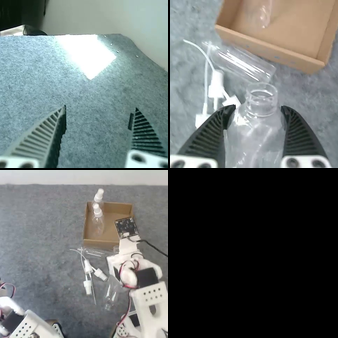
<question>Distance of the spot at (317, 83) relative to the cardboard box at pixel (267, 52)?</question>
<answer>~0.098 m</answer>
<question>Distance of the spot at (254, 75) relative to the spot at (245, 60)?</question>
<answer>~0.032 m</answer>
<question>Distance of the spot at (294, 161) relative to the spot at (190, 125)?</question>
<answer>~0.211 m</answer>
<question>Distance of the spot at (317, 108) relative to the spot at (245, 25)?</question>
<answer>~0.188 m</answer>
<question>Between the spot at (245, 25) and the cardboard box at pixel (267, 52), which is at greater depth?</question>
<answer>The spot at (245, 25)</answer>
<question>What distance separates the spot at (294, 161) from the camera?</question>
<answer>~0.076 m</answer>
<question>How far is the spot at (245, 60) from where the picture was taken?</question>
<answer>~0.268 m</answer>
